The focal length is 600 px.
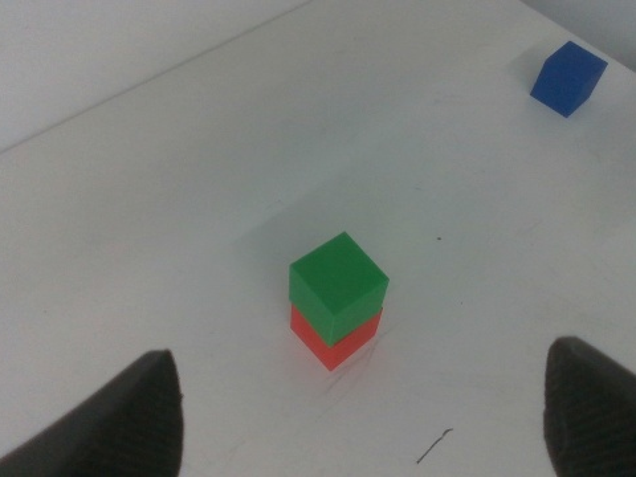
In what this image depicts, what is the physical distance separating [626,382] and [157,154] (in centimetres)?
58.3

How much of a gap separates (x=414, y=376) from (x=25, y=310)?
1.073 ft

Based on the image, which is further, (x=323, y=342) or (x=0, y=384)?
(x=0, y=384)

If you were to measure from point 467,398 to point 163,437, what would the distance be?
1.307 feet

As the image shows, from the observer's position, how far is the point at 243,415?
46.4cm

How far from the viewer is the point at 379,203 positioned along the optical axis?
0.58 metres

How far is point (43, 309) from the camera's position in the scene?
51.8 centimetres

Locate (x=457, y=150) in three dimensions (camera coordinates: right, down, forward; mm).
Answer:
(148, -93, 626)

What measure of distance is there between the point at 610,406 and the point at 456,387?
40.1cm

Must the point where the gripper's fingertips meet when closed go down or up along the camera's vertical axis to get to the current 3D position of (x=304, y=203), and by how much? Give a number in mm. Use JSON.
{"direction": "up", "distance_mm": 64}

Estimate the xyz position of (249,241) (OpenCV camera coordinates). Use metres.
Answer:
(-0.063, 0.003, 0.561)

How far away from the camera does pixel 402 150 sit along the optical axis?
2.058 ft

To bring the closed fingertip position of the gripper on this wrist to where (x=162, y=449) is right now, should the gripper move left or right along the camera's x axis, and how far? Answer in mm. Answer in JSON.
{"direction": "left", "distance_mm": 38}

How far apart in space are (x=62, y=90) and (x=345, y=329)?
14.19 inches

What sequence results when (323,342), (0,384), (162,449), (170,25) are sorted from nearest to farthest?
(162,449)
(323,342)
(0,384)
(170,25)

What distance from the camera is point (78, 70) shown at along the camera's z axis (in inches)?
22.49

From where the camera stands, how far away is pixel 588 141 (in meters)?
0.63

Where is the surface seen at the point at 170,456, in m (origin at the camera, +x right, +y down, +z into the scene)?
(-0.027, 0.040, 0.112)

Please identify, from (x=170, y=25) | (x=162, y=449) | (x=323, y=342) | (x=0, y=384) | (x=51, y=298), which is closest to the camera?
(x=162, y=449)

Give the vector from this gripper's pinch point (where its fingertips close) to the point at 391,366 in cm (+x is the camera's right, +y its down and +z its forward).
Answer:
(4.9, 7.5, 36.7)

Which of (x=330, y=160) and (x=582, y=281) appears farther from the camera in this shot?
(x=330, y=160)

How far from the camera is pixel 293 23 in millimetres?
751

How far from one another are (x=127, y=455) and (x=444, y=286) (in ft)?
1.50

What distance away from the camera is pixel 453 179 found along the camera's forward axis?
0.60 meters

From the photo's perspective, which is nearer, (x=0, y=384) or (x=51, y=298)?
(x=0, y=384)

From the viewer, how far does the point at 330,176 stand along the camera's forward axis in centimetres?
60.8

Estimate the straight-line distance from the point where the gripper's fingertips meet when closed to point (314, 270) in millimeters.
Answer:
276
